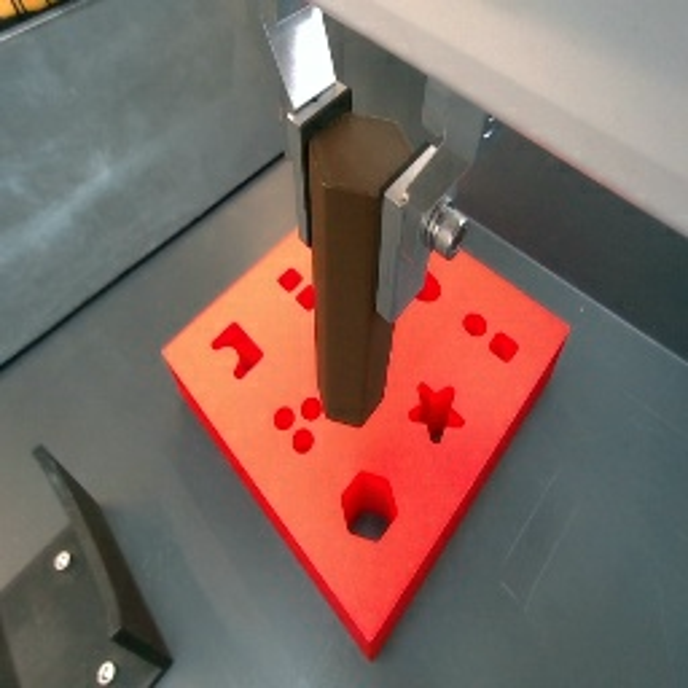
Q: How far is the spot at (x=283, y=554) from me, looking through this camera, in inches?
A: 12
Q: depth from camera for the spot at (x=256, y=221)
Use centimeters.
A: 48
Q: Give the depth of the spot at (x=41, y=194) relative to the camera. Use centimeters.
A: 42
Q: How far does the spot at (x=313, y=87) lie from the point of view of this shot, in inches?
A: 5
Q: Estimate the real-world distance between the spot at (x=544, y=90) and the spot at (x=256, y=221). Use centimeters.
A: 44
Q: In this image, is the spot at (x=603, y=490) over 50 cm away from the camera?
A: No
